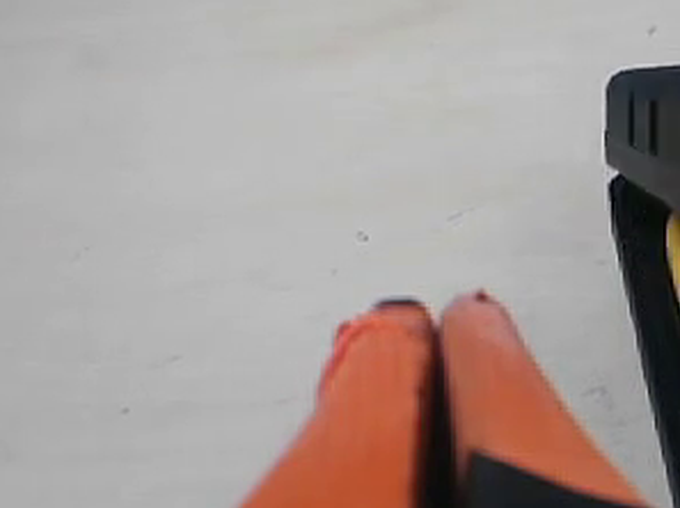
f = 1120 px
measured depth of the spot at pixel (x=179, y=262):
0.41 m
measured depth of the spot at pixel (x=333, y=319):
0.38 m
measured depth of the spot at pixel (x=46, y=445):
0.36 m
